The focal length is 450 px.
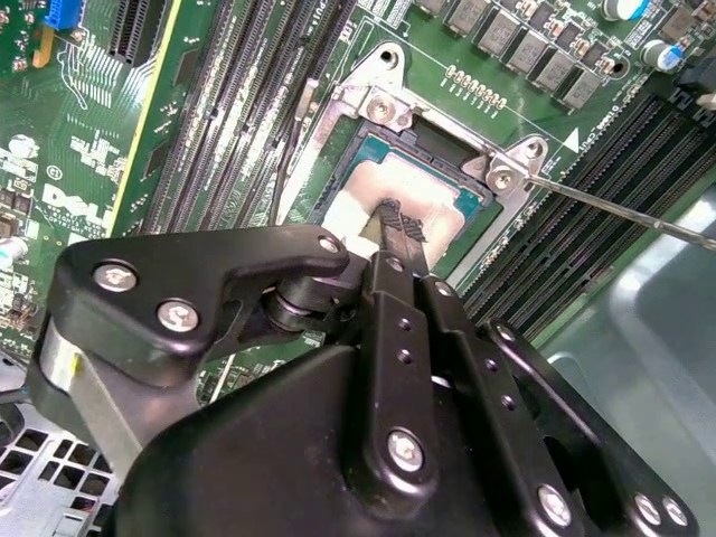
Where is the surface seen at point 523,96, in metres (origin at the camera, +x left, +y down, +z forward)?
(-0.052, -0.053, 0.137)

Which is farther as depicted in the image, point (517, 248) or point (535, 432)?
point (517, 248)

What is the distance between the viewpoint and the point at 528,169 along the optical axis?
147mm

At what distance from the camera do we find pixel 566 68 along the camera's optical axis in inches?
4.99

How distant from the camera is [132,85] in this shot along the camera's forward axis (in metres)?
0.137

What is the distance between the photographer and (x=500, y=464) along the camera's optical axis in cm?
7.0

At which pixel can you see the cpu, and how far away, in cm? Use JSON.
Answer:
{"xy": [435, 185], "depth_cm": 14.7}

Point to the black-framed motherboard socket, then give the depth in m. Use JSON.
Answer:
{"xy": [337, 167], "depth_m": 0.149}

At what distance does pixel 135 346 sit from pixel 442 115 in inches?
4.36

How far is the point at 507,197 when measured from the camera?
0.150 m

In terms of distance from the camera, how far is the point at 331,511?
0.183 ft

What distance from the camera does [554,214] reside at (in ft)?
0.509

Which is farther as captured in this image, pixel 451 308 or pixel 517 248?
pixel 517 248

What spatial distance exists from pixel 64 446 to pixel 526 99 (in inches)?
11.05

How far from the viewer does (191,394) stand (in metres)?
0.071

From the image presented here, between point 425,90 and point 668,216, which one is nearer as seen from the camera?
point 425,90

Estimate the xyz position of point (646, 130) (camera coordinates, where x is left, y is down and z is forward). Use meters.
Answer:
(-0.093, -0.044, 0.141)

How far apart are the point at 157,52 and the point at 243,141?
1.40 inches
